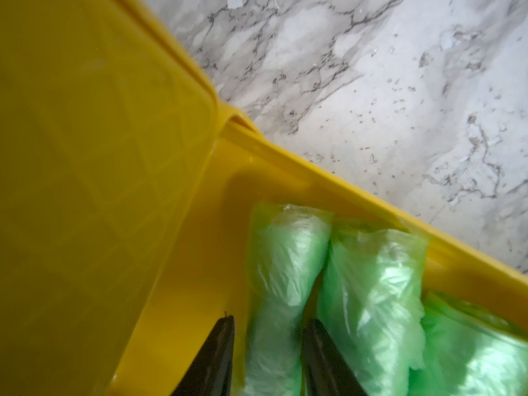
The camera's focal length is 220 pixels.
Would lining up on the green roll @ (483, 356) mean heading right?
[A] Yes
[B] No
A
